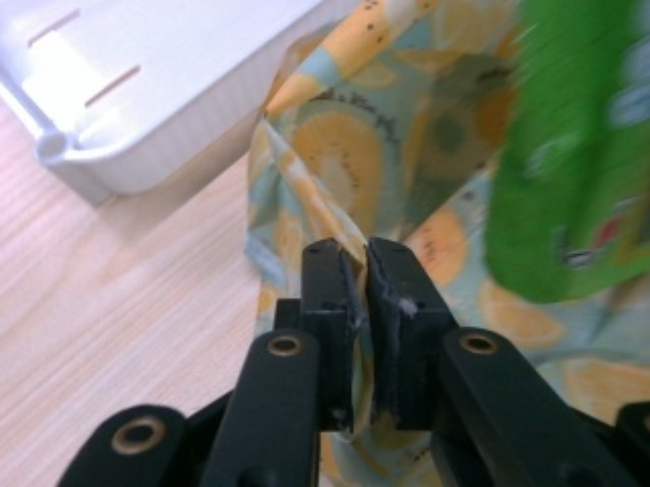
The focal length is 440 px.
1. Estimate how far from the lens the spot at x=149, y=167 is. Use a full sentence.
The spot at x=149, y=167 is at a depth of 7.2 inches.
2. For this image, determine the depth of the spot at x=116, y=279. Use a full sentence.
In camera coordinates, the spot at x=116, y=279 has a depth of 7.1 inches.
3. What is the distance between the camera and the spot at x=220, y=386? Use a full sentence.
From where the picture was taken, the spot at x=220, y=386 is about 6.4 inches away.
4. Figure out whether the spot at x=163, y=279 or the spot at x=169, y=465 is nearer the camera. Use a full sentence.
Measured from the camera, the closer of the spot at x=169, y=465 and the spot at x=163, y=279 is the spot at x=169, y=465.
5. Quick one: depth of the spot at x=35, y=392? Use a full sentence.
Looking through the camera, the spot at x=35, y=392 is about 6.4 inches away.
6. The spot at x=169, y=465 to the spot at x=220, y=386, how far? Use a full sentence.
The spot at x=169, y=465 and the spot at x=220, y=386 are 4.6 inches apart.
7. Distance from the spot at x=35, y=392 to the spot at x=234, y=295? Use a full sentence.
As the crow flies, the spot at x=234, y=295 to the spot at x=35, y=392 is 3.2 inches.
